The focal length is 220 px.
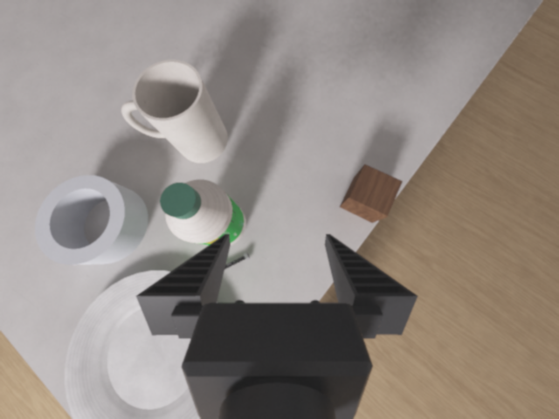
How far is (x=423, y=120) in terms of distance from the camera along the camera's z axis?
0.341 meters

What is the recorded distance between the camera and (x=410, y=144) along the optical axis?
33.3cm

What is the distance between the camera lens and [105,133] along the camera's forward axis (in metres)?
0.356

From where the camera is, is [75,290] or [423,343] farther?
[423,343]

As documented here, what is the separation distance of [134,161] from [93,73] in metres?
0.188

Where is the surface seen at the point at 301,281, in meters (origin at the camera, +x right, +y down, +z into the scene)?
(0.030, 0.096, 0.297)

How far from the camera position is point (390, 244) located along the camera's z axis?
41.76 inches

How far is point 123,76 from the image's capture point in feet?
1.239

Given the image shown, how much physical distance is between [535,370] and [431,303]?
469mm

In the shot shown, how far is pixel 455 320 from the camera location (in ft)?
3.220

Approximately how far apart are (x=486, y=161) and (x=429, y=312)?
812 mm

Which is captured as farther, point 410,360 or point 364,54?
point 410,360

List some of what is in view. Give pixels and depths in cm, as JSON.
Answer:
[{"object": "mug", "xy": [172, 99], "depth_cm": 29.8}, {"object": "cube", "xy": [371, 194], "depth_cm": 26.8}, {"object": "plate", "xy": [126, 360], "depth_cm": 28.0}, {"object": "bottle", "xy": [202, 212], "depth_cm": 20.2}, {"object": "bolt", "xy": [238, 260], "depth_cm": 29.9}]

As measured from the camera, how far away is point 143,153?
34.6 cm

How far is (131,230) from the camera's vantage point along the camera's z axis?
29.0cm

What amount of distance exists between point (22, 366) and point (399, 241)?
1.815m

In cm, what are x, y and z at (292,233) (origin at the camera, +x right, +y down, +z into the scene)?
(1.8, 3.3, 31.1)

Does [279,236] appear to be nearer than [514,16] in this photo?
Yes
